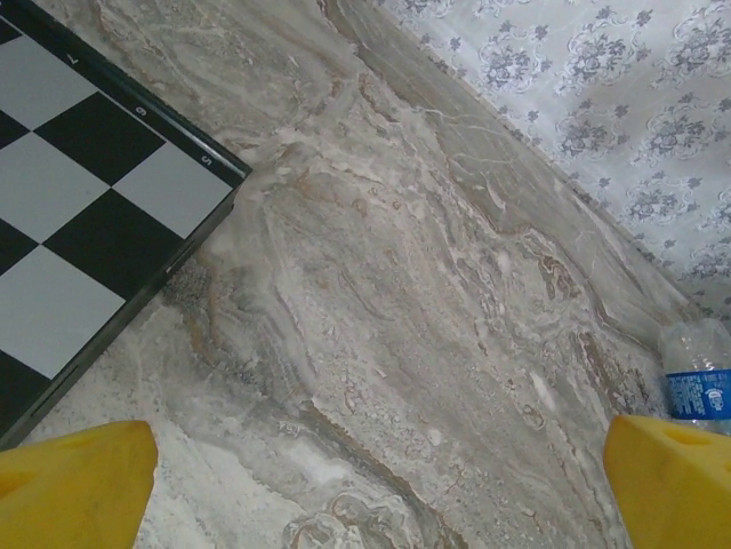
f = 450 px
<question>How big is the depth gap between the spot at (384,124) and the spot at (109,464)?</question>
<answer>12.0 inches</answer>
